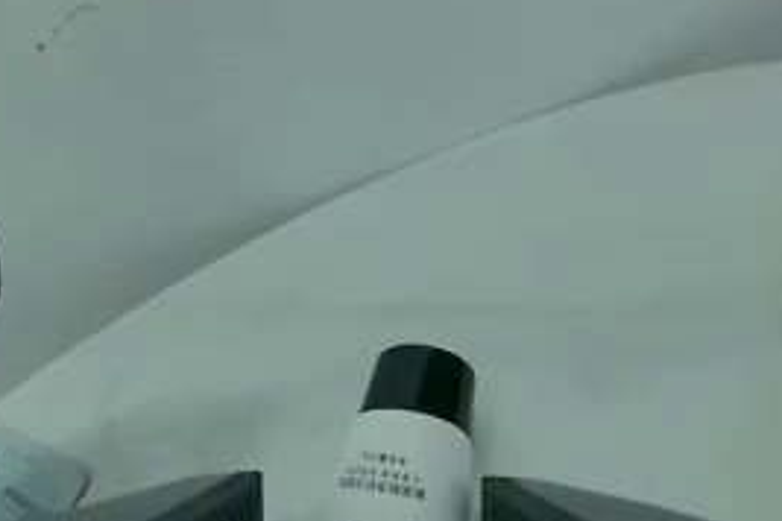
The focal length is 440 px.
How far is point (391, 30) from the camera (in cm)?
29.5
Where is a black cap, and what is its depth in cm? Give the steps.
Location: (417, 379)
Endpoints: (374, 374), (472, 393)
Apparent span = sqrt((472 - 374)^2 + (393 - 374)^2) = 100 px
True span ≈ 2.6 cm
Distance = focal length * true span / apparent span = 440 * 2.6 / 100 = 11.4 cm
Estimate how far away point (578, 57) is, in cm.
35.2
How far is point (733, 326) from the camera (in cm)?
13.5
